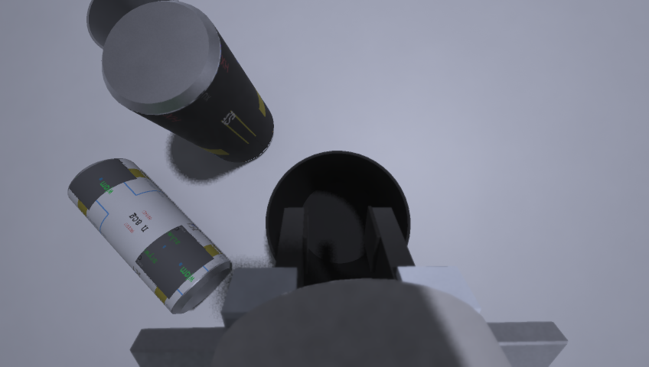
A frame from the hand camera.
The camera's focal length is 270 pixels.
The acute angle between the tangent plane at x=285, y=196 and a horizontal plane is 88 deg.
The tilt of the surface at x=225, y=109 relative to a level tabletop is 90 deg.
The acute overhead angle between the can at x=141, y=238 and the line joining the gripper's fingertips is 43 deg.
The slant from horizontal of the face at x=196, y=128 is 90 deg.
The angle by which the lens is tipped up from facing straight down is 9 deg.
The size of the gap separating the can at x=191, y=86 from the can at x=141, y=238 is 5.2 centimeters.
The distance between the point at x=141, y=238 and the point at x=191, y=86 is 12.7 centimeters.
